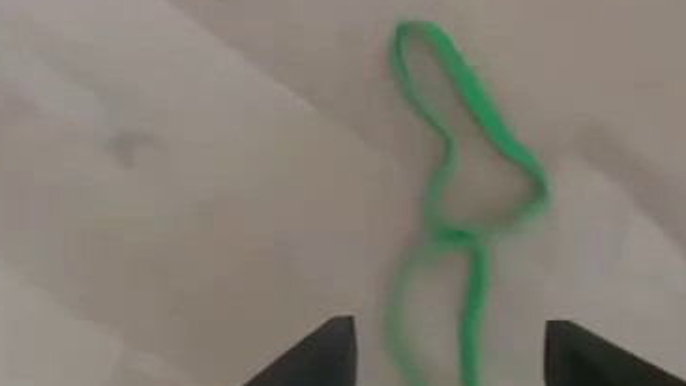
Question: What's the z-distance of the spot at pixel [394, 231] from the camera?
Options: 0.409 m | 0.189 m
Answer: 0.189 m

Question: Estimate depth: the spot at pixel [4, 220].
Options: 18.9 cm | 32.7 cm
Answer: 18.9 cm

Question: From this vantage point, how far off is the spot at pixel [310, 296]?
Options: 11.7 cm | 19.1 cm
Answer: 19.1 cm

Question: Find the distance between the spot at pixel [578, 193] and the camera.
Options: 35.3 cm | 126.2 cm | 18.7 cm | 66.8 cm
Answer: 18.7 cm

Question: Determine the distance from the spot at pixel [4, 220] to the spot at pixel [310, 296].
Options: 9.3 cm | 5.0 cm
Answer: 9.3 cm

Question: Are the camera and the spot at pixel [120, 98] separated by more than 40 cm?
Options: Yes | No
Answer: No

